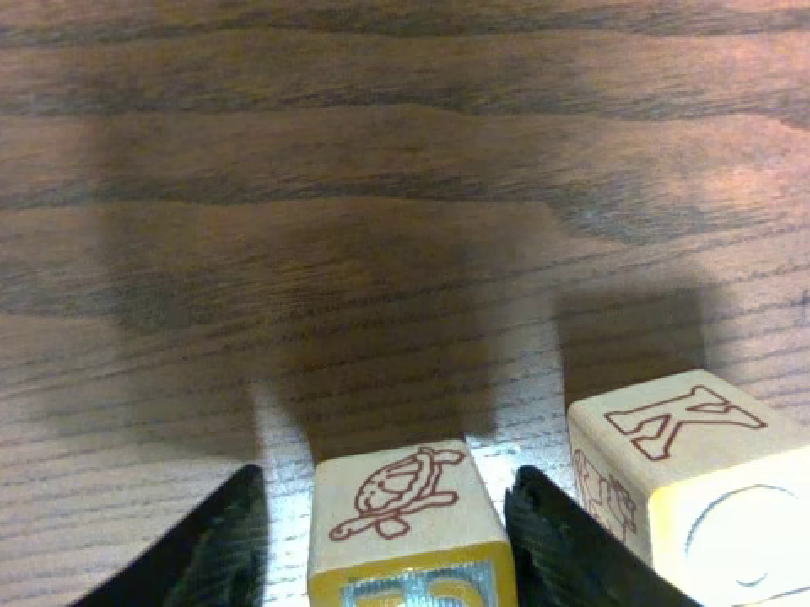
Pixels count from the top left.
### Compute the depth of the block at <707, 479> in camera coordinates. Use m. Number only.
0.078

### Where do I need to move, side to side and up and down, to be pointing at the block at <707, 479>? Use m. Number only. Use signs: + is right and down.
+0.048, -0.015

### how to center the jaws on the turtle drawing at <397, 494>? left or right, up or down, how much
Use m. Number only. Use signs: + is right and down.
+0.003, -0.004

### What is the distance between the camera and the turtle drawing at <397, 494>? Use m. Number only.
0.091

